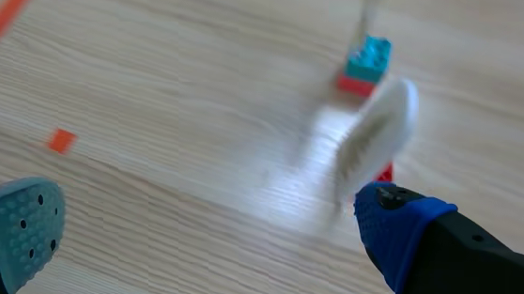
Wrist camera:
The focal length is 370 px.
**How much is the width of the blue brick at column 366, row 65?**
Approximately 3 cm.

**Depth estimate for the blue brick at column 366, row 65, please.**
Approximately 30 cm.

